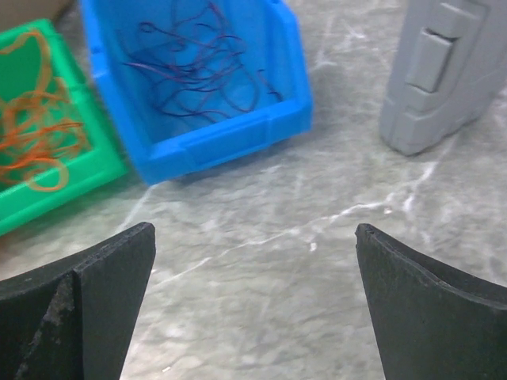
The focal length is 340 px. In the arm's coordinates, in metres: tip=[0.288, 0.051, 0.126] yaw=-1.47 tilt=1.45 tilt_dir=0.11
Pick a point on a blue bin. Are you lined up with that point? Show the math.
Blue bin: pixel (175, 146)
Spot straight below the gripper: (268, 306)
Gap right in the picture: about -0.069 m
Gap up in the picture: about 0.109 m
Picture right, in the arm's axes = (cos(yaw), sin(yaw)) = (cos(-1.47), sin(-1.47)) = (0.101, -0.995)
Picture up, in the arm's axes = (-sin(yaw), cos(yaw)) = (0.995, 0.101)
Move = gap right * picture right + gap up * picture up = -0.069 * (0.101, -0.995) + 0.109 * (0.995, 0.101) = (0.101, 0.080) m
Target = tip + move = (0.288, 0.051) + (0.101, 0.080) = (0.389, 0.131) m
Distance to move = sqrt(0.101^2 + 0.080^2) = 0.129 m
Lined up (within 0.02 m)? 0.129 >= 0.02, so no
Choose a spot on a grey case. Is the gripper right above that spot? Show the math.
Grey case: pixel (464, 36)
Spot straight below the gripper: (268, 306)
Gap right in the picture: about 0.130 m
Gap up in the picture: about 0.132 m
Picture right, in the arm's axes = (cos(yaw), sin(yaw)) = (cos(-1.47), sin(-1.47)) = (0.101, -0.995)
Picture up, in the arm's axes = (-sin(yaw), cos(yaw)) = (0.995, 0.101)
Move = gap right * picture right + gap up * picture up = 0.130 * (0.101, -0.995) + 0.132 * (0.995, 0.101) = (0.144, -0.116) m
Target = tip + move = (0.288, 0.051) + (0.144, -0.116) = (0.432, -0.065) m
Distance to move = sqrt(0.144^2 + (-0.116)^2) = 0.185 m
Lined up (within 0.02 m)? 0.185 >= 0.02, so no
